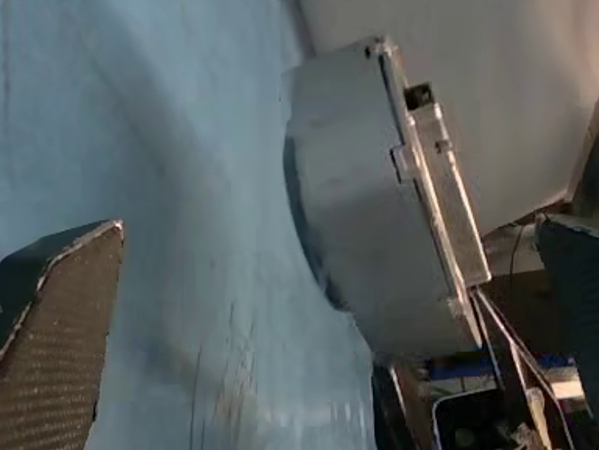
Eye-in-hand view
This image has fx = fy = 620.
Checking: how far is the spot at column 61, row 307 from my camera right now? 7.7 centimetres
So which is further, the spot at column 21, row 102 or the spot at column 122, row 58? the spot at column 122, row 58
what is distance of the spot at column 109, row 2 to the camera 23.8 centimetres
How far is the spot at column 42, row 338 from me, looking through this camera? 7.1 centimetres
